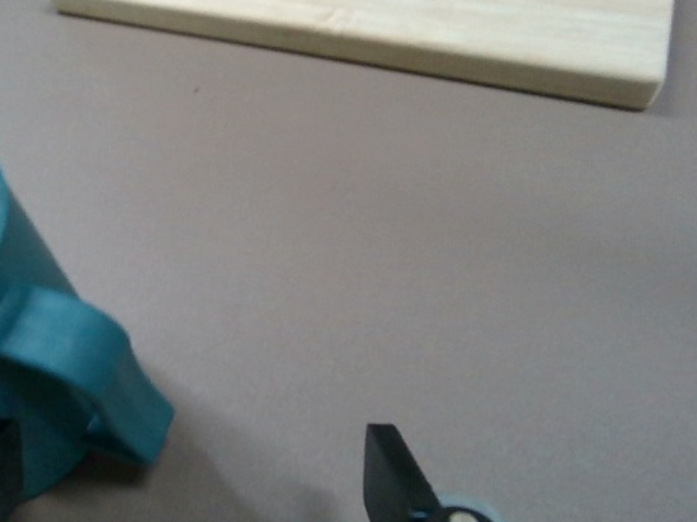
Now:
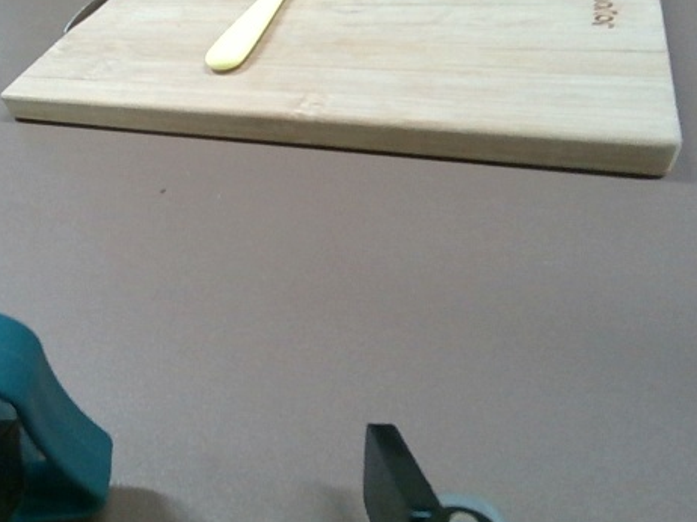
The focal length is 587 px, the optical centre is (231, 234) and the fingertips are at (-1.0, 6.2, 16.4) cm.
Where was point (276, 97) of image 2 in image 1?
[306, 9]
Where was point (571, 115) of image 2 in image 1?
[572, 47]
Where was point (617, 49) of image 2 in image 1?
out of view
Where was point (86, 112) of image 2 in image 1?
[127, 10]
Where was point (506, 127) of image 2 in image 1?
[511, 54]
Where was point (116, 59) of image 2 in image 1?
out of view
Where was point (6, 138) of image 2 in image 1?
[49, 29]
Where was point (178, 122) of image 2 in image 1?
[213, 27]
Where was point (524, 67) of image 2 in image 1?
out of view
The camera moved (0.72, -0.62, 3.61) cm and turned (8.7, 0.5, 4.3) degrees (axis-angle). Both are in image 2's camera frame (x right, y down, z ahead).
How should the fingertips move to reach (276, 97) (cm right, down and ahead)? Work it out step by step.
Match in image 1: (306, 9)
Lens distortion: small
Corrected for the turn = (306, 9) rotated by (-8.7, -0.5, -4.3) degrees = (284, 102)
Disparity in x = 284 − 276 = 8 px, too small to triangulate
Depth ≈ 28.1 cm
Right of the camera = (x − centre x) × depth / focal length = (276 − 231) × 28.1 / 587 = 2.2 cm
Down from the camera = (y − centre y) × depth / focal length = (97 − 234) × 28.1 / 587 = -6.6 cm
Offset = (right, down, depth) − fingertips = (2.2, -6.6, 28.1) − (-1.0, 6.2, 16.4) = (3.2, -12.8, 11.7) cm
Between the fingers? no
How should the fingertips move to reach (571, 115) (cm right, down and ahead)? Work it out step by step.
Match in image 1: (572, 47)
Lens distortion: small
Corrected for the turn = (572, 47) rotated by (-8.7, -0.5, -4.3) degrees = (541, 119)
Disparity in x = 541 − 571 = -30 px
Pixels from centre = 541 − 231 = 310 px
Depth = (focal length × move right − pixels from centre × move ahead) / disparity = (587 × 0.72 − 310 × 3.61) / (-30) = (422.64 − 1119.1) / (-30) = -696.46 / (-30) = 23.2 cm
Right of the camera ≈ 13.6 cm
Down from the camera ≈ -4.8 cm
Offset = (right, down, depth) − fingertips = (13.6, -4.8, 23.2) − (-1.0, 6.2, 16.4) = (14.6, -11.0, 6.8) cm
Between the fingers? no
